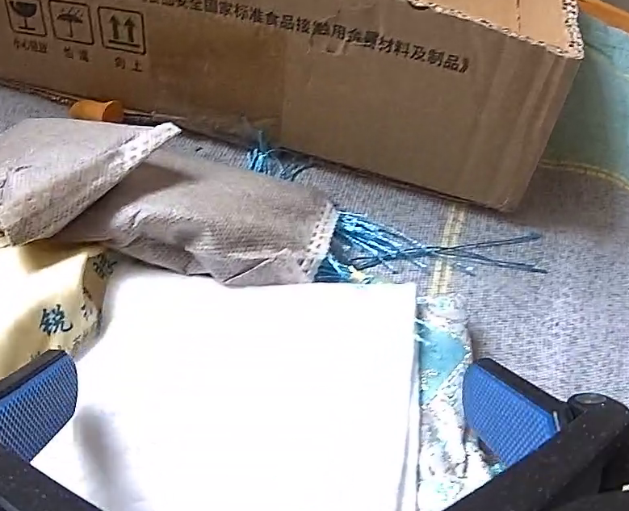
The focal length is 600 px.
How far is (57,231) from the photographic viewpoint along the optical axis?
0.17 m

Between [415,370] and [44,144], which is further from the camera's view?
[44,144]

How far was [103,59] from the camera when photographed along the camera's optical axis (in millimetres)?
223

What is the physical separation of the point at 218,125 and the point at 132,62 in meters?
0.04

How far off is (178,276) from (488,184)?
118 mm

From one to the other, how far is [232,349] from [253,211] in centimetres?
5.0

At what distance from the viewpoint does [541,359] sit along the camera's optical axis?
0.20 m

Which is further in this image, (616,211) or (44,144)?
(616,211)

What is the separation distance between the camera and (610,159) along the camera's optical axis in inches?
10.62

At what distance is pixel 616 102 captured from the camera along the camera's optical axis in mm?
306

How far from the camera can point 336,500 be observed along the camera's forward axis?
0.451 ft

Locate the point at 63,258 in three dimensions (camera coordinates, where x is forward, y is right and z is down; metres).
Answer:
(0.168, -0.075, 0.002)

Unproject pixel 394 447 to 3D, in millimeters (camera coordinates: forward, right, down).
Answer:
(146, 20, 48)

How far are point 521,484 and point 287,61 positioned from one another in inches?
6.68

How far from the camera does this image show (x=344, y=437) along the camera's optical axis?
0.15 meters

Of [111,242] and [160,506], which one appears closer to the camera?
[160,506]

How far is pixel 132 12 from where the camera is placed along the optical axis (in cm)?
20.3
